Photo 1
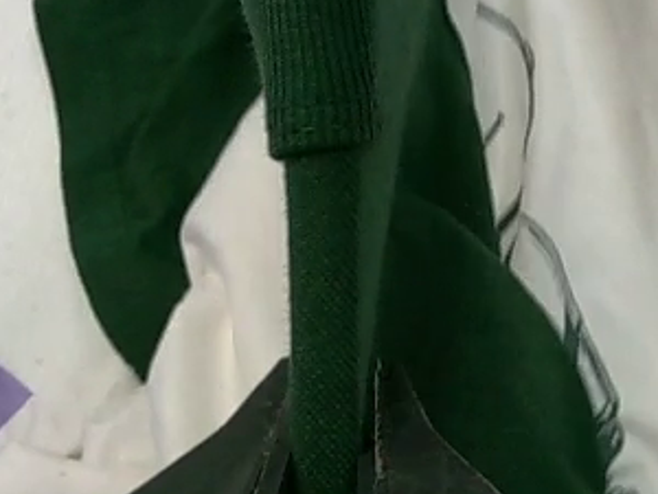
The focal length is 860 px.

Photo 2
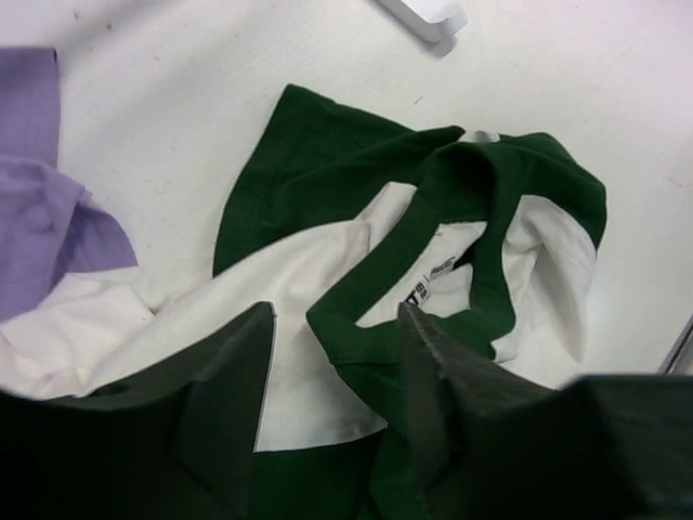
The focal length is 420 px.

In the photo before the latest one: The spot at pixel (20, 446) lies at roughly 31.2 centimetres from the camera.
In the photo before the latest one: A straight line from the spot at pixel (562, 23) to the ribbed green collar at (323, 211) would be 23.1 centimetres long.
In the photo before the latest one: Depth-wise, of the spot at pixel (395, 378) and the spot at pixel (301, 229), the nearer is the spot at pixel (301, 229).
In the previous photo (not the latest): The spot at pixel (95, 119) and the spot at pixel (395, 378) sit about 25.5 centimetres from each other.
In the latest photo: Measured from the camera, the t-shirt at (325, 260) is 25.1 centimetres away.
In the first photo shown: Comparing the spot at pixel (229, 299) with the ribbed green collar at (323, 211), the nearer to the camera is the ribbed green collar at (323, 211).
